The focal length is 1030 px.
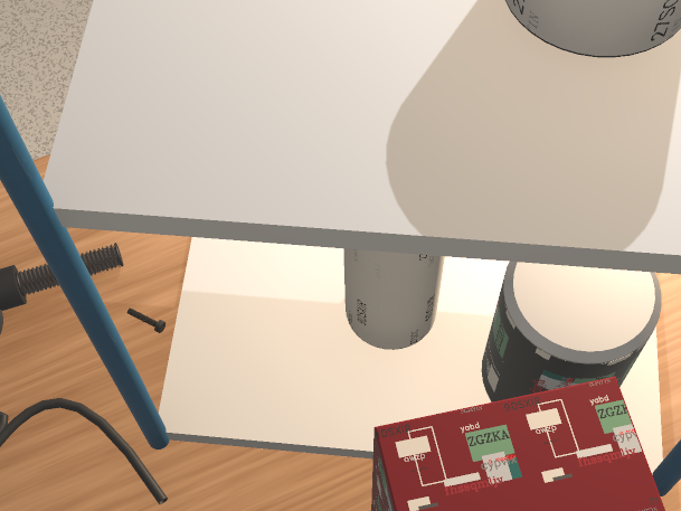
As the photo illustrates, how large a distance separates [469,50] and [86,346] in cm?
32.5

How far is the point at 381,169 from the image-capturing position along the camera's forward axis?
36.7cm

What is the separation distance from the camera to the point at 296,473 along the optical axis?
1.878 feet

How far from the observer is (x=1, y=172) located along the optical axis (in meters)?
0.332

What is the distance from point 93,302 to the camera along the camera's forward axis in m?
0.421

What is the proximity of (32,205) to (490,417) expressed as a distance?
0.635 feet

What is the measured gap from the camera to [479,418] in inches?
16.16

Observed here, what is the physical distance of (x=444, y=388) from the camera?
581 millimetres

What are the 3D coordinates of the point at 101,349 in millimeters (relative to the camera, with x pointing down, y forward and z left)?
(42, 457, 107)

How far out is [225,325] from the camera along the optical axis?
1.977 feet

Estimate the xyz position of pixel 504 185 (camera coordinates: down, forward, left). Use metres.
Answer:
(-0.025, 0.363, -0.058)

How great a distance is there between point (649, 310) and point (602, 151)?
0.452 ft

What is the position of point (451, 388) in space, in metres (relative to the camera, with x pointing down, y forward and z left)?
(0.075, 0.581, -0.062)

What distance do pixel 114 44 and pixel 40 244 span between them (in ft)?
0.276

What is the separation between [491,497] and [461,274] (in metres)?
0.236

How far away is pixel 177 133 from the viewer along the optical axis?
377mm

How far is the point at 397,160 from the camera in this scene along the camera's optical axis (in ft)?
1.211
